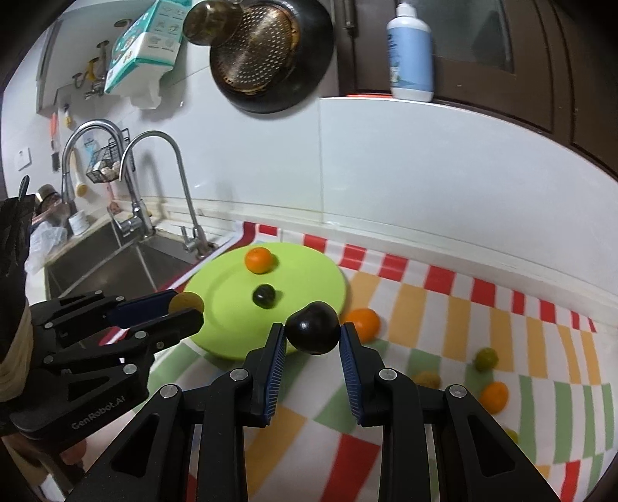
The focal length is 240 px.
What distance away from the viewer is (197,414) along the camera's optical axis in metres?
0.06

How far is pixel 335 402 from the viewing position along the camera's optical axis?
192 millimetres

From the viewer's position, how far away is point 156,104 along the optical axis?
349mm

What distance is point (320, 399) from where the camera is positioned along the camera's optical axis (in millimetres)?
195

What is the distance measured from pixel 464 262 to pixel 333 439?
0.29m

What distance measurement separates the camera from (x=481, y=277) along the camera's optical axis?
28.9 cm

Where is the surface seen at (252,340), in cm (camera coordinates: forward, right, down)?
(24.1, -6.4, 8.1)

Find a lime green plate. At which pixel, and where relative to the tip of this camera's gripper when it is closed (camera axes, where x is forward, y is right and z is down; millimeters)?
(231, 294), offset (183, -112, 2)

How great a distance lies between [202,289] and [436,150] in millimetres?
365

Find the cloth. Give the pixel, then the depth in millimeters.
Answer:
(444, 309), 274 millimeters

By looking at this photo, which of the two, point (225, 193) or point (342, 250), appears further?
point (225, 193)

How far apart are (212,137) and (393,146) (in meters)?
0.34

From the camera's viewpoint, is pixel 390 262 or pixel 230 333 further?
pixel 390 262

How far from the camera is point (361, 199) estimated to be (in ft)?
1.11

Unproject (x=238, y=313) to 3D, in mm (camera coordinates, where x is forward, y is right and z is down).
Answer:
(283, -92, 59)

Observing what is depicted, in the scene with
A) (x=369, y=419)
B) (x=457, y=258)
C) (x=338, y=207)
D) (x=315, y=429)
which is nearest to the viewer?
(x=369, y=419)

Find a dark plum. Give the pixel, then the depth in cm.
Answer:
(264, 295), 27.7 cm

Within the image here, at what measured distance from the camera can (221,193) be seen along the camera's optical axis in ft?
1.51

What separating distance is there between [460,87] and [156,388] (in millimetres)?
553

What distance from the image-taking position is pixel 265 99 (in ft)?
0.92
